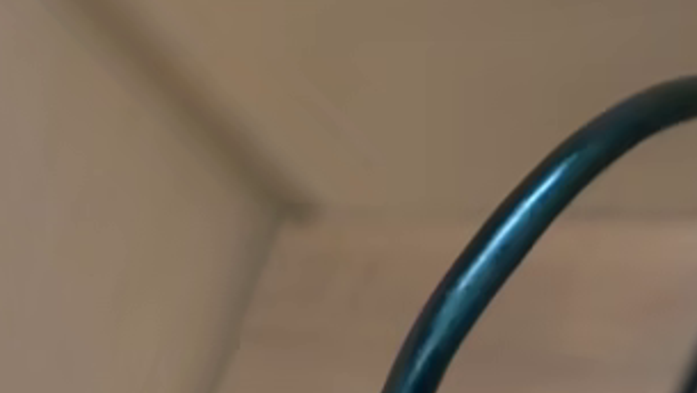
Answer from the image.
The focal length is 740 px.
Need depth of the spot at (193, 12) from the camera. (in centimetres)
60.1
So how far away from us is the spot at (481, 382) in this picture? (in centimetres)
61.2
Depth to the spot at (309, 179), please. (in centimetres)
76.9
